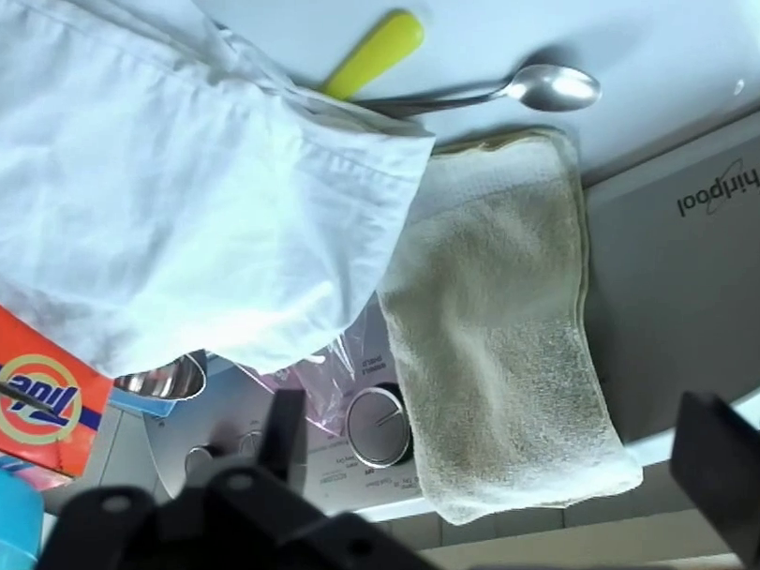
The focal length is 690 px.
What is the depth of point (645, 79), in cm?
40.7
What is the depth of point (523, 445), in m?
0.488
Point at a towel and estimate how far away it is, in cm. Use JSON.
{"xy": [503, 320], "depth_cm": 49.0}
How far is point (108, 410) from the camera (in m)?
0.980
